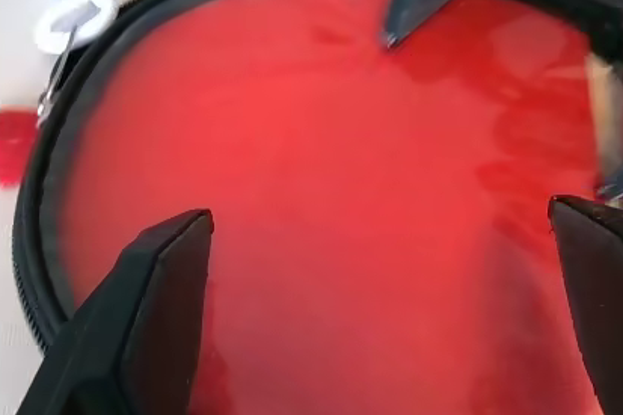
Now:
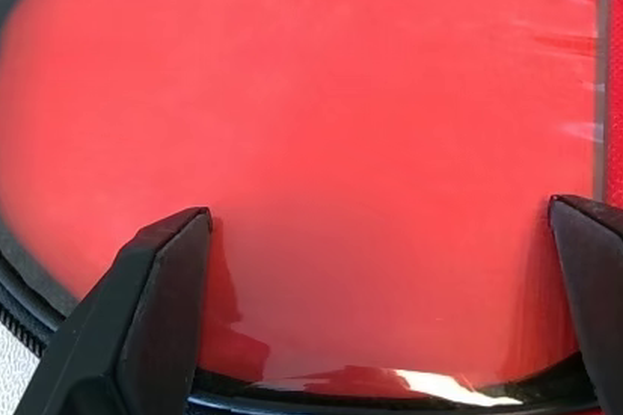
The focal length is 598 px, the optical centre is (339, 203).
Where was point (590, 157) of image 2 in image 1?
out of view
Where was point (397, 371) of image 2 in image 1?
out of view
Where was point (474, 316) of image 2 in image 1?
out of view
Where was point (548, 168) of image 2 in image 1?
out of view
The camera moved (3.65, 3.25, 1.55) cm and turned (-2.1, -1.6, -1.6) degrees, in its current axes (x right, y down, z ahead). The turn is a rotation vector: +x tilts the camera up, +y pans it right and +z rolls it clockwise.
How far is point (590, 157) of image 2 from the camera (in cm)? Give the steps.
Same point in image 1: out of view, so can't triangulate
Estimated depth ≈ 14.1 cm
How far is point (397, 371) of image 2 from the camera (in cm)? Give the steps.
Same point in image 1: out of view, so can't triangulate
Estimated depth ≈ 11.5 cm
